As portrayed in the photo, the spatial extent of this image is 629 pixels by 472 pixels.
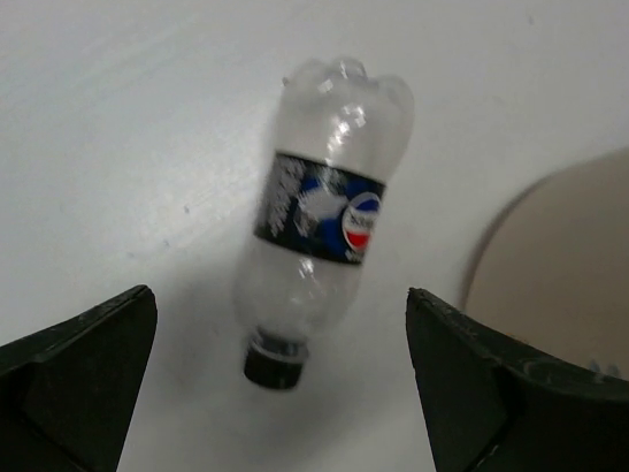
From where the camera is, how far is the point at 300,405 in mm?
248

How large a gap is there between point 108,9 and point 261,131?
3.94 inches

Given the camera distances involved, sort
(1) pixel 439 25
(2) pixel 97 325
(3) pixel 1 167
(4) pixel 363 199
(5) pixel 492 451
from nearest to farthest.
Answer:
(5) pixel 492 451
(2) pixel 97 325
(4) pixel 363 199
(3) pixel 1 167
(1) pixel 439 25

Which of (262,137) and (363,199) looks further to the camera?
(262,137)

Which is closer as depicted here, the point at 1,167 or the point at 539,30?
the point at 1,167

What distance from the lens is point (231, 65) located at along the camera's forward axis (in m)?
0.242

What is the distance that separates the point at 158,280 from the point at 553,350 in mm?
185

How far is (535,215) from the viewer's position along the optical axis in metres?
0.234

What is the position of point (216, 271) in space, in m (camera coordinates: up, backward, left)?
(-0.019, -0.240, 0.053)

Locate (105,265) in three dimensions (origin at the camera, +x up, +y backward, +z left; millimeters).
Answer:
(-15, -230, 109)

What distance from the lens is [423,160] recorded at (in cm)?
26.1

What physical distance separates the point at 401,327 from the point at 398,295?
1.9cm

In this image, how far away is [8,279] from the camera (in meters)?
0.221

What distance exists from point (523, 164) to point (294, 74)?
0.144 meters

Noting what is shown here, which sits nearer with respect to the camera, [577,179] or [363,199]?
[363,199]

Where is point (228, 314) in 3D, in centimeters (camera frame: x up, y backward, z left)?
(-4.3, -24.1, 4.7)

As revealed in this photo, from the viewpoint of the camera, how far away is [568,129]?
0.278 metres

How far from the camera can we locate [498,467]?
0.081m

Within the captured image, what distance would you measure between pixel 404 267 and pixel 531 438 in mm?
191

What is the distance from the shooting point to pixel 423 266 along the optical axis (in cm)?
26.1

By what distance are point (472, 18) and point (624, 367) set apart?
209mm

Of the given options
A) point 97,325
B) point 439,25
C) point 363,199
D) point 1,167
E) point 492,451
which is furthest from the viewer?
point 439,25

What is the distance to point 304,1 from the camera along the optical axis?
249mm
